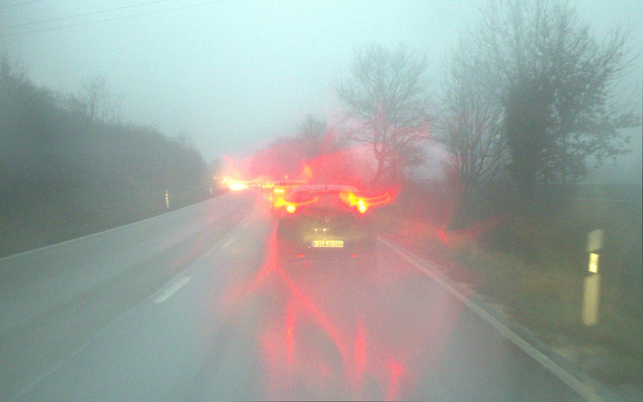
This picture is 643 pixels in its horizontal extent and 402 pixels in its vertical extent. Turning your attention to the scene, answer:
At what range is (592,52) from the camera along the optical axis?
110 ft

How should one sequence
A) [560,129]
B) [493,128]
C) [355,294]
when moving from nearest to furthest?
[355,294] < [560,129] < [493,128]

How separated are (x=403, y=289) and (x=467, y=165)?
3113cm

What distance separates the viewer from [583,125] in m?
33.6

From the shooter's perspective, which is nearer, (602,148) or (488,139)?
(602,148)

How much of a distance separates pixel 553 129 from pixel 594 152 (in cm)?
172

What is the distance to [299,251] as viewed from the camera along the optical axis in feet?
58.0

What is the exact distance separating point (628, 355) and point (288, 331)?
323 inches

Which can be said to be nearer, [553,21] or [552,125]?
[552,125]

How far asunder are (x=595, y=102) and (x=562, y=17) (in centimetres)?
511

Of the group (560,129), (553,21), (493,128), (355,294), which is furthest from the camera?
(493,128)

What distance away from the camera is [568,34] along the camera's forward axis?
33882mm

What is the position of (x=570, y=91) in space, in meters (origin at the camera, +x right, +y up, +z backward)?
(7.41, 3.09, -33.92)

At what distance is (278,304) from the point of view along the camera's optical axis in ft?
57.7

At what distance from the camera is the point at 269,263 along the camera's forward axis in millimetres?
17957

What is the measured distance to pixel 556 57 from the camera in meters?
34.1

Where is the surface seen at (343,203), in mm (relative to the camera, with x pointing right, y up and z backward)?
(368, -100, -17859)

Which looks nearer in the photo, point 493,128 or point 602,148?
point 602,148

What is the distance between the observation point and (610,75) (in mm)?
33894

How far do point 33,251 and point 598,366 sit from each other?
16.5 meters

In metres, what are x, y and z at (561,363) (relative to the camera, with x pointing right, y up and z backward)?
(2.11, -1.44, -10.02)

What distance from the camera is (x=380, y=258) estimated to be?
17.7 meters

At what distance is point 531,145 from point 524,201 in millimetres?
1942
